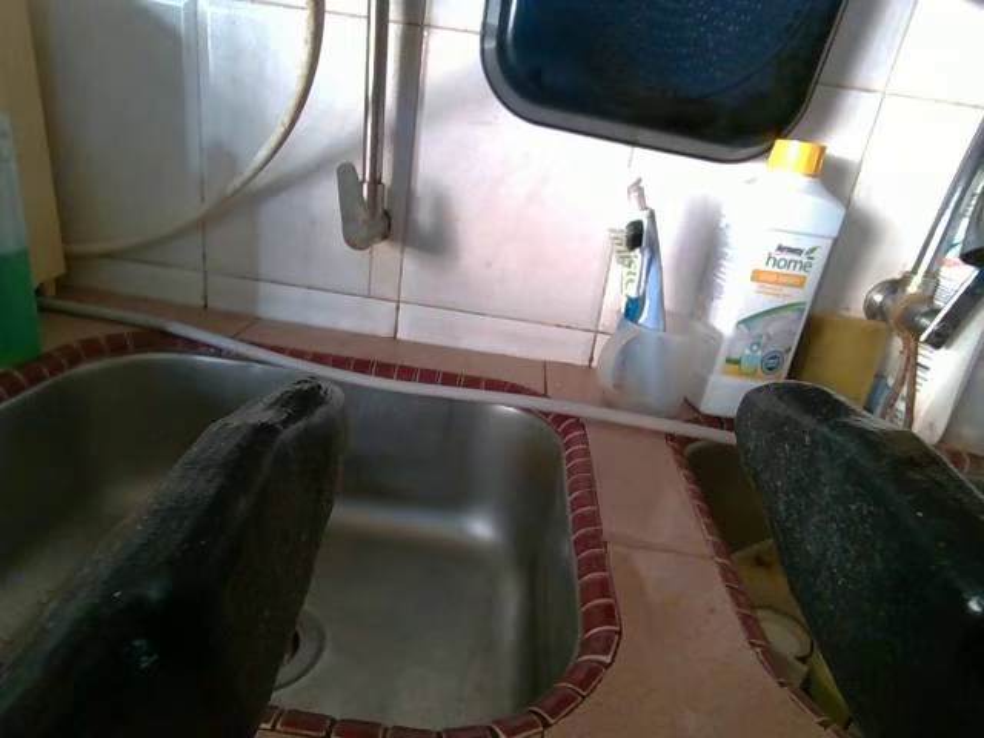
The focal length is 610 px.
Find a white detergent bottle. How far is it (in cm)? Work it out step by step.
Position in the image: (780, 222)
Endpoints: (709, 414), (809, 141)
Apparent size = sqrt((809 - 709)**2 + (414 - 141)**2) = 291 px
Physical size ~ 23.0 cm
Distance = focal length * physical size / apparent size = 610 * 23.0 / 291 = 48.2 cm
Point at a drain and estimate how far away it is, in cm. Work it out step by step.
Position in the image: (305, 646)
Endpoints: (291, 684), (316, 621)
Apparent size = sqrt((316 - 291)**2 + (684 - 621)**2) = 68 px
Physical size ~ 5.0 cm
Distance = focal length * physical size / apparent size = 610 * 5.0 / 68 = 44.9 cm
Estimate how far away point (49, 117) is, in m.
0.546
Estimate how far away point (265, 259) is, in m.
0.582
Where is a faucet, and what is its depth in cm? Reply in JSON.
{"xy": [900, 300], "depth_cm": 53.1}
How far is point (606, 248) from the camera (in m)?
0.565
